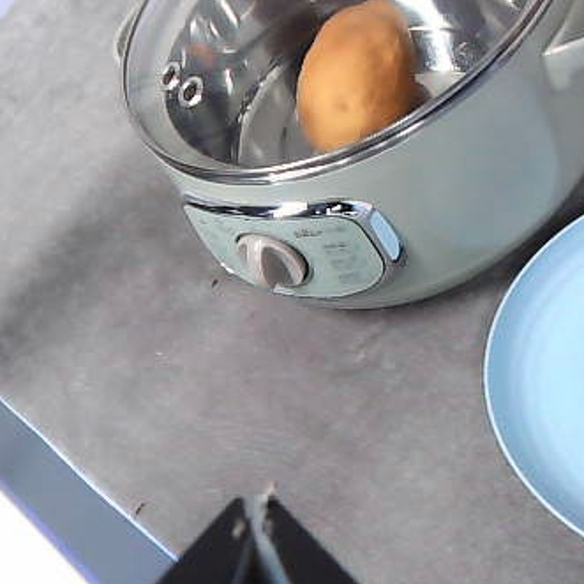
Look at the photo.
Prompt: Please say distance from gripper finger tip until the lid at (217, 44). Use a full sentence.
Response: The Euclidean distance from the gripper fingertips to the lid at (217, 44) is 40.9 centimeters.

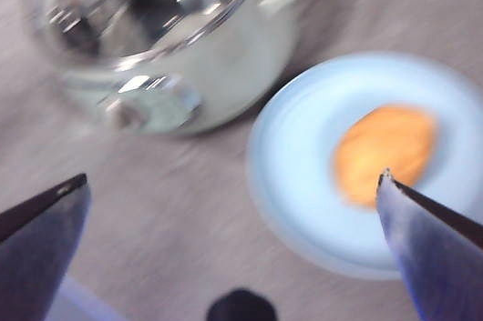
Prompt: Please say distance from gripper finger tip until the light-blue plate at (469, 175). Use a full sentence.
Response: The Euclidean distance from the gripper fingertips to the light-blue plate at (469, 175) is 27.0 centimeters.

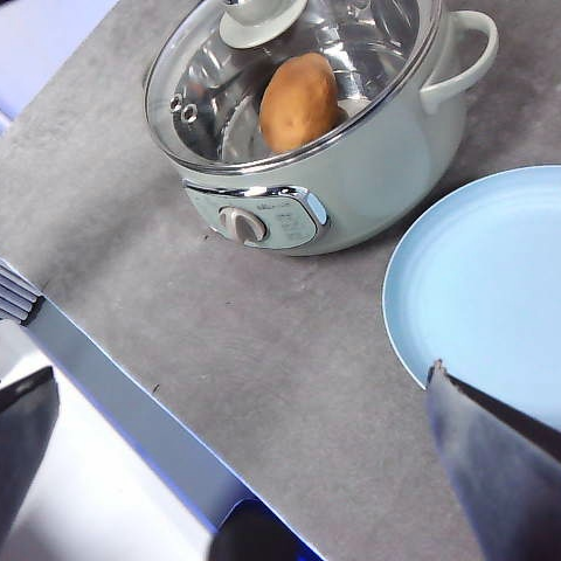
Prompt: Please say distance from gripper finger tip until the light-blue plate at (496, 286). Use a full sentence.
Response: The Euclidean distance from the gripper fingertips to the light-blue plate at (496, 286) is 30.8 centimeters.

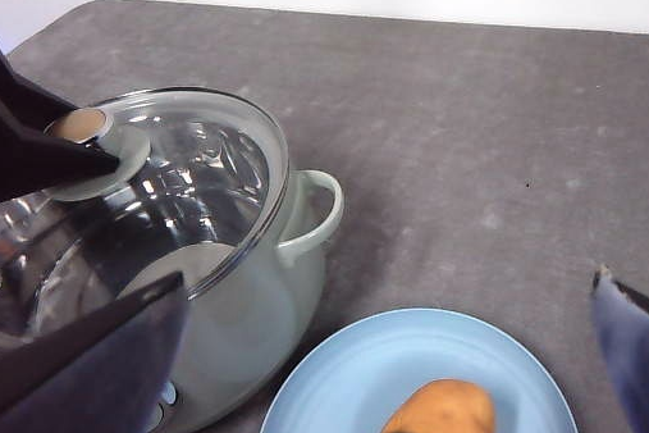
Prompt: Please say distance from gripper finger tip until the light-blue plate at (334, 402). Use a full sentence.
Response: The Euclidean distance from the gripper fingertips to the light-blue plate at (334, 402) is 30.2 centimeters.

